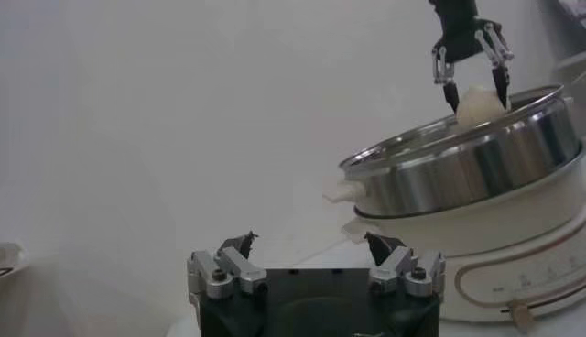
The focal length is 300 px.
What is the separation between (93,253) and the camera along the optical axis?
24.52 inches

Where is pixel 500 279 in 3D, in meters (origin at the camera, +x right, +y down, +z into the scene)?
(0.206, 0.106, 0.298)

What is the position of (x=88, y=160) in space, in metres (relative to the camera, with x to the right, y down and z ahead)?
(-0.422, -0.026, 0.617)

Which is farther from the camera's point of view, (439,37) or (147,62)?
(439,37)

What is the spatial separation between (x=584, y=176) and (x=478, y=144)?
127mm

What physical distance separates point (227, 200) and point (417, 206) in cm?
45.5

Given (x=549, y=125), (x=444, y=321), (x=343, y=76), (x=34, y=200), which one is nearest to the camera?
(x=549, y=125)

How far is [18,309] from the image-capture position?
59.8 centimetres

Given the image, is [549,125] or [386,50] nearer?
[549,125]

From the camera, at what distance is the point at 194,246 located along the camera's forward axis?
0.666 m

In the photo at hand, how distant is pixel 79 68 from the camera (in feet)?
2.001

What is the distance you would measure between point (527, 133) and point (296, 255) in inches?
21.08

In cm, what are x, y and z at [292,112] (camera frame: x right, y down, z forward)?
(-0.1, -14.5, 71.5)

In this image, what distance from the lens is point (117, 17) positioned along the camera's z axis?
0.622m

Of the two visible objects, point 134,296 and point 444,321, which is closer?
point 444,321

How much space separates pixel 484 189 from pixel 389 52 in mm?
593

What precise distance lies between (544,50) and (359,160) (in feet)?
2.852

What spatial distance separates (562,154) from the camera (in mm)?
291

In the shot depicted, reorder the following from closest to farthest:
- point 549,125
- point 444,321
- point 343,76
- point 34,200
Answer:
point 549,125 < point 444,321 < point 34,200 < point 343,76

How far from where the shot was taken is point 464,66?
852 millimetres

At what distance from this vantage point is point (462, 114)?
0.396 metres

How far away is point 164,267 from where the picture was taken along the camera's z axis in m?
0.653

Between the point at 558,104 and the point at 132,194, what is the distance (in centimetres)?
70.1
